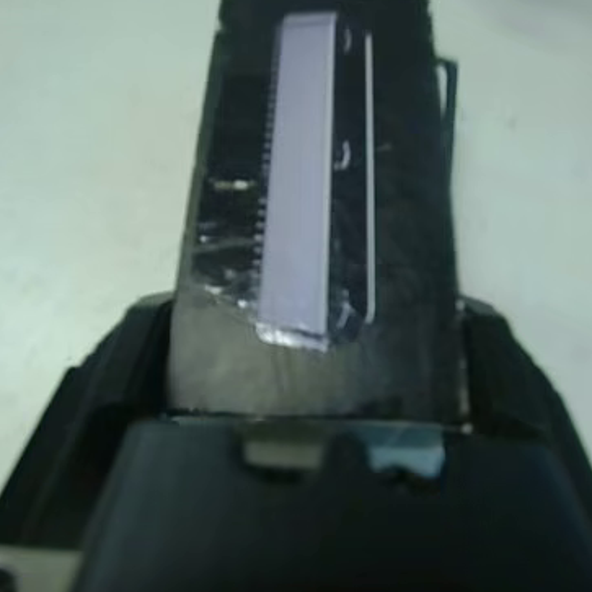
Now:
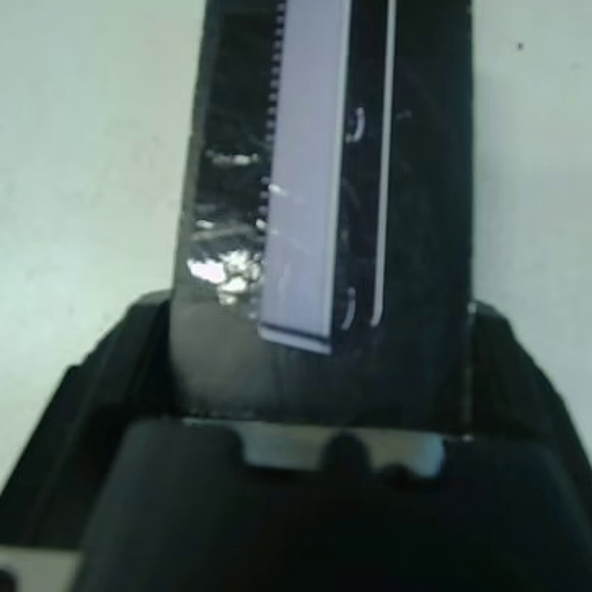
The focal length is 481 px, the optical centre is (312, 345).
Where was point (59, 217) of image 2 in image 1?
[144, 178]
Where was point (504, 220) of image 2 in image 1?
[470, 255]
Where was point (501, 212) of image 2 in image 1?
[469, 249]
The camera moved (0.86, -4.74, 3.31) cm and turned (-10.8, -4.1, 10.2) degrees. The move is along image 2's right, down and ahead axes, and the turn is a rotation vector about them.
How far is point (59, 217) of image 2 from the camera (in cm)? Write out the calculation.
In image 1: (144, 178)
Lens distortion: small
With the camera's turn undone = (144, 178) rotated by (10.8, 4.1, -10.2) degrees = (133, 107)
Disparity in y = 107 - 217 = -110 px
Pixels from centre = 107 - 345 = -238 px
Depth = (focal length * move down - pixels from centre * move ahead) / disparity = (481 * (-4.74) - (-238) * 3.31) / (-110) = (-2279.94 - (-787.78)) / (-110) = -1492.16 / (-110) = 13.6 cm
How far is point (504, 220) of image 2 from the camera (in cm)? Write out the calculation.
In image 1: (470, 255)
Lens distortion: small
With the camera's turn undone = (470, 255) rotated by (10.8, 4.1, -10.2) degrees = (491, 120)
Disparity in y = 120 - 220 = -100 px
Pixels from centre = 120 - 345 = -225 px
Depth = (focal length * move down - pixels from centre * move ahead) / disparity = (481 * (-4.74) - (-225) * 3.31) / (-100) = (-2279.94 - (-744.75)) / (-100) = -1535.19 / (-100) = 15.4 cm
